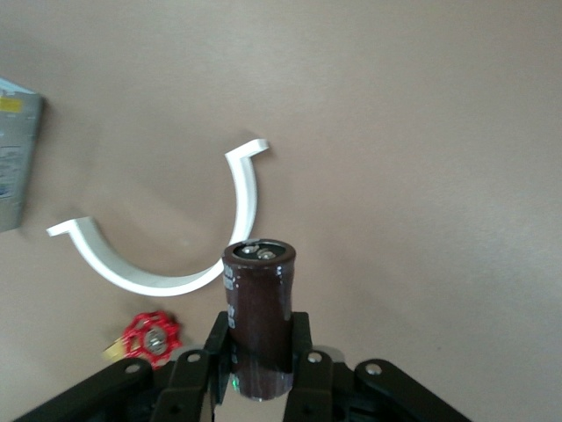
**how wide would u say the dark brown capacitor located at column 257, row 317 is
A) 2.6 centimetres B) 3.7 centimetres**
A)

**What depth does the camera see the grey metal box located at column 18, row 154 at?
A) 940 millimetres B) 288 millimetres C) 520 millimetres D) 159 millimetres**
B)

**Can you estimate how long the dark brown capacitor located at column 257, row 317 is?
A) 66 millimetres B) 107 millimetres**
A)

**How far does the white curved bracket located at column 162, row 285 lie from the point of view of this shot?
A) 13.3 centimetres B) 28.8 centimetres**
B)

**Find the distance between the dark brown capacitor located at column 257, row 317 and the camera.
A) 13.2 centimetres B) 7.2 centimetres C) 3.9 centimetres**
A)

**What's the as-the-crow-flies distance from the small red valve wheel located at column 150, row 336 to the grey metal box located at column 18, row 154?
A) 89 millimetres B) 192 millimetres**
B)

